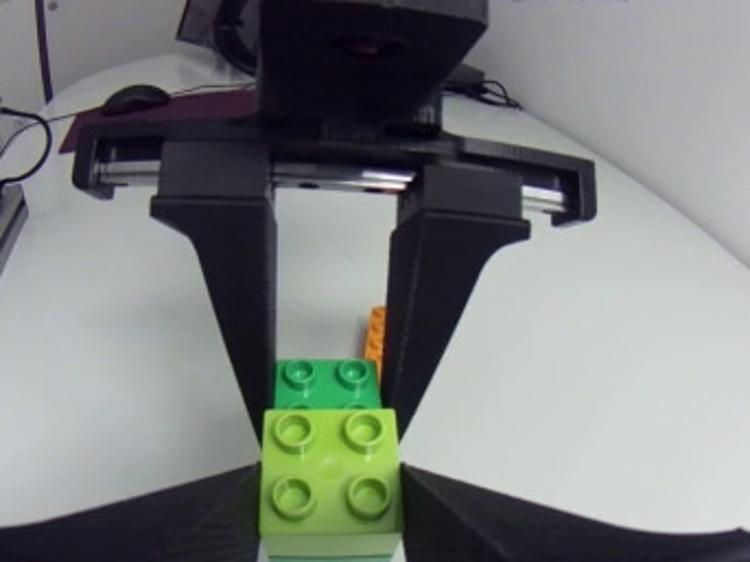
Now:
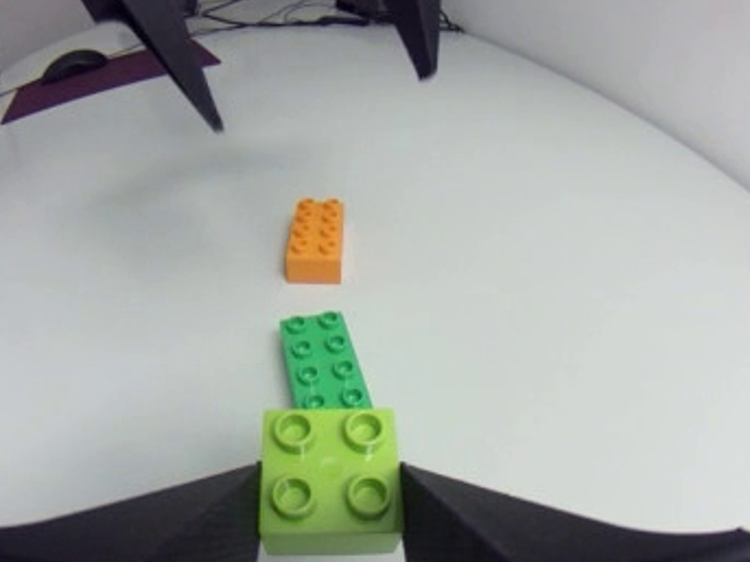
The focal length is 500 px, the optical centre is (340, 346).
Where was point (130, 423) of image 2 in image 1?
hidden
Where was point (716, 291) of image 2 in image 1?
[738, 403]
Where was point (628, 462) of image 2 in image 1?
out of view
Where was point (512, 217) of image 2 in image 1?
[560, 323]
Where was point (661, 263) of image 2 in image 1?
[691, 374]
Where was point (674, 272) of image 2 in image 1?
[702, 384]
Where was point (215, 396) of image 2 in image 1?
hidden
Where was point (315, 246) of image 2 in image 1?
hidden
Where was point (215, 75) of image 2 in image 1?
hidden
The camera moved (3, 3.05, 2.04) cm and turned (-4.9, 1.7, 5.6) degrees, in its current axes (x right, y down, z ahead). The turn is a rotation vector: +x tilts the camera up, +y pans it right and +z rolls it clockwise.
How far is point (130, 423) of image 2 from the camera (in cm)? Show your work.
In image 1: hidden, so can't triangulate
Depth ≈ 22.3 cm
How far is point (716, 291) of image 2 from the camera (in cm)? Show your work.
In image 1: (738, 403)
Lens distortion: too large to triangulate
Depth ≈ 30.2 cm
